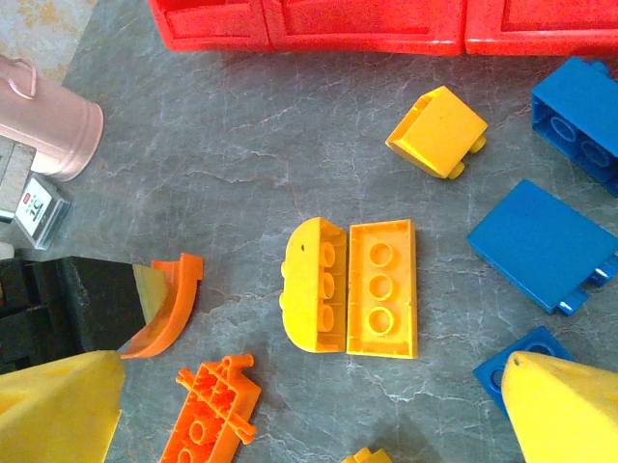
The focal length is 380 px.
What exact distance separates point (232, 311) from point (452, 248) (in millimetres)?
138

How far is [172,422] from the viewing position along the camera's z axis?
0.784 feet

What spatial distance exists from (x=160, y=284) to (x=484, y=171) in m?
0.197

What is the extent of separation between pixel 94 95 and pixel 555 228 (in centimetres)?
45.7

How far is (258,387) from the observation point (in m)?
0.208

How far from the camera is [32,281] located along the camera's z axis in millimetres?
187

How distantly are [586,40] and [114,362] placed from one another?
0.193m

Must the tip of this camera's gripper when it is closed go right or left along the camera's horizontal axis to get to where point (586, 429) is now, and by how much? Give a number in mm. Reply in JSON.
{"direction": "right", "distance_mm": 49}

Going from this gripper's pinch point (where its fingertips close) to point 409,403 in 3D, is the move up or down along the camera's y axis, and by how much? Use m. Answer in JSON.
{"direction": "down", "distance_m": 0.045}

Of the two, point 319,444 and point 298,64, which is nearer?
point 319,444

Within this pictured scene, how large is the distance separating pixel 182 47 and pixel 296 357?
25.1 cm

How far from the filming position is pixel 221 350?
23.4 centimetres

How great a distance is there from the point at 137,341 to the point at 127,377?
0.047 m

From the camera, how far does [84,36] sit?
470 millimetres

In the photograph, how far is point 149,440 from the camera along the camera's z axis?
0.802 ft

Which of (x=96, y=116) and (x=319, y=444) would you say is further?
(x=96, y=116)

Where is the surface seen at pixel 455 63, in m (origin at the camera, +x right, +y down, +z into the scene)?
(0.078, -0.090, 0.204)

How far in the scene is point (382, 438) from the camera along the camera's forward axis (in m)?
0.174

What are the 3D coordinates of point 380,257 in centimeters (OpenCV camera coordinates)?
(3.4, 1.4, 18.8)

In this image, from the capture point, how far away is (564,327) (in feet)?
0.492

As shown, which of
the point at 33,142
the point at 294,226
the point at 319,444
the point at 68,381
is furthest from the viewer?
the point at 33,142

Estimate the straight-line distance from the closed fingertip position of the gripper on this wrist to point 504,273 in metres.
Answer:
0.092

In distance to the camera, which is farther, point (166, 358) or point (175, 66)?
point (175, 66)

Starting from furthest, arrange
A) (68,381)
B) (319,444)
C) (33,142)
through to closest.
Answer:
(33,142) > (319,444) > (68,381)

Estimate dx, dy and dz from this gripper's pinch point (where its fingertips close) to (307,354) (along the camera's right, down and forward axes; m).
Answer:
(-0.003, 0.033, 0.110)

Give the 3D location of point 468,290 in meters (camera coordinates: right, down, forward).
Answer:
(0.071, 0.029, 0.172)

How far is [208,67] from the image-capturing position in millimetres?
320
